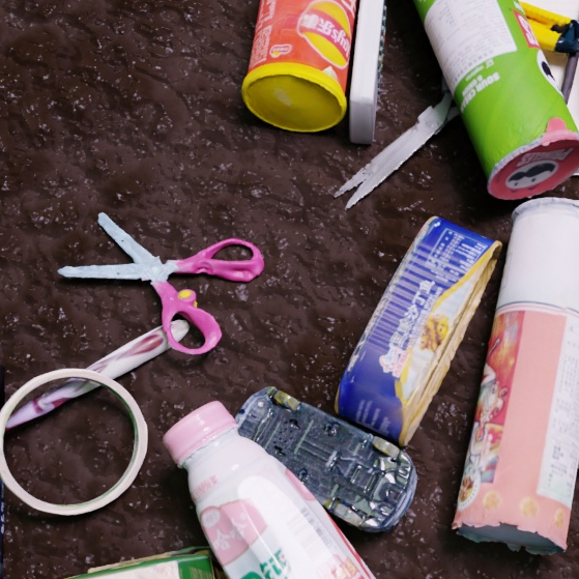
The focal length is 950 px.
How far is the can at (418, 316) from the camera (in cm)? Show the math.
Opposite edges: (466, 229), (366, 428)
True span parallel to the image plane: about 14.0 cm
Apparent span = sqrt((466 - 366)^2 + (428 - 229)^2) = 223 px
Depth = focal length * true span / apparent span = 950 * 14.0 / 223 = 59.6 cm
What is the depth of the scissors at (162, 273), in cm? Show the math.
Opposite edges: (68, 266), (201, 354)
True span parallel to the image plane: about 10.5 cm
Apparent span = sqrt((201 - 68)^2 + (354 - 266)^2) = 159 px
Depth = focal length * true span / apparent span = 950 * 10.5 / 159 = 62.7 cm
